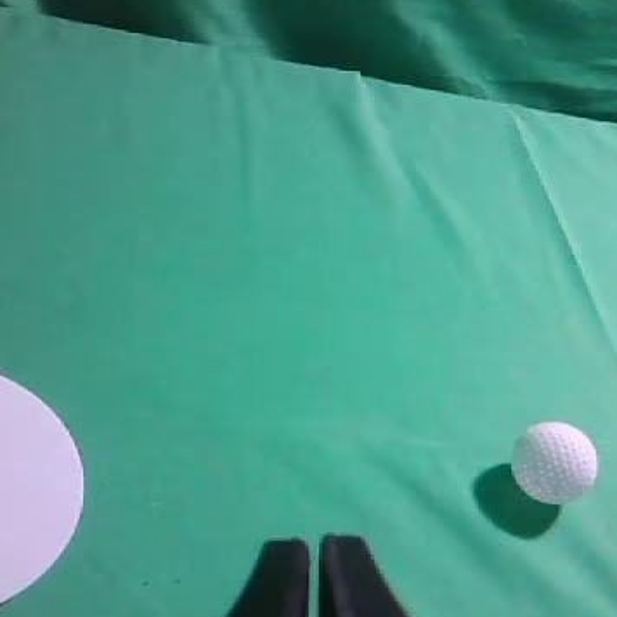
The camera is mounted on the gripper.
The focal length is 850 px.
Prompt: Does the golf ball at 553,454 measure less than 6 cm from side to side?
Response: Yes

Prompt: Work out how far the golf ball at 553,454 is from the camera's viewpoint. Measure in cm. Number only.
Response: 40.1

